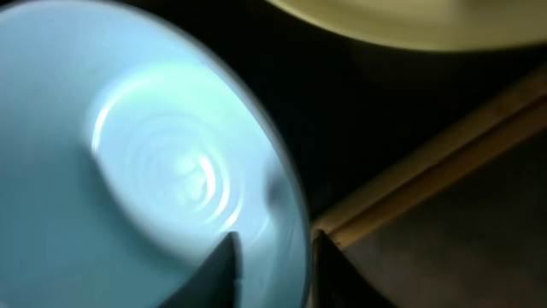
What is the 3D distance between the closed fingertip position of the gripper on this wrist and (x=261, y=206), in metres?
0.02

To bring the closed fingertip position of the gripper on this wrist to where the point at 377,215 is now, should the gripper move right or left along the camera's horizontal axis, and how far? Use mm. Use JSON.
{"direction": "right", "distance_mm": 44}

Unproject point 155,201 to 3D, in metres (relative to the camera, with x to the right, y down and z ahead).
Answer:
(-0.052, 0.022, 0.124)

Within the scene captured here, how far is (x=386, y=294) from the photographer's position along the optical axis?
0.12 metres

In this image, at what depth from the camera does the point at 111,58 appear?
0.10 m

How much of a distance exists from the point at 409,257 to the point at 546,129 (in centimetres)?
6.6

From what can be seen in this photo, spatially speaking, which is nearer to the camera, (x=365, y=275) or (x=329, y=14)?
(x=329, y=14)

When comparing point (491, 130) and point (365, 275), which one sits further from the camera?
point (365, 275)

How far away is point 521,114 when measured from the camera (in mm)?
94

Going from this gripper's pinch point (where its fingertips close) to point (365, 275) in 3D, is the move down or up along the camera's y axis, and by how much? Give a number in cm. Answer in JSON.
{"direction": "down", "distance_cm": 1.9}

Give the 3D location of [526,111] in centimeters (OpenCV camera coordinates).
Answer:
(8.7, -1.4, 9.4)

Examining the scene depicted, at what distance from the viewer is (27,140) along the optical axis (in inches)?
4.31

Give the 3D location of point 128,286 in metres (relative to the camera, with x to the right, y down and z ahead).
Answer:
(-0.065, 0.061, 0.125)

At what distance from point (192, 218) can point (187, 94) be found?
0.05 m

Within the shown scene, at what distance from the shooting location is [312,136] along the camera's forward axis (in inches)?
4.36

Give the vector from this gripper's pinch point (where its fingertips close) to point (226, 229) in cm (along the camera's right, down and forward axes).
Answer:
(-2.0, -0.1, 2.8)

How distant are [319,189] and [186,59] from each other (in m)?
0.07

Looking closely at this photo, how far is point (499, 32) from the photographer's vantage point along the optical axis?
3.45 inches

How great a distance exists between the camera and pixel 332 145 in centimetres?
11.0

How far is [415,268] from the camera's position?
0.381 ft

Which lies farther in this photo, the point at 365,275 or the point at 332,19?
the point at 365,275

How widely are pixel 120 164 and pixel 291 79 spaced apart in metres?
0.08

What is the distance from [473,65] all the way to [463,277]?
8.4 cm

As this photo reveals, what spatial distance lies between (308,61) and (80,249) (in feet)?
0.41

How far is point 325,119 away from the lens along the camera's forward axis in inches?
4.25
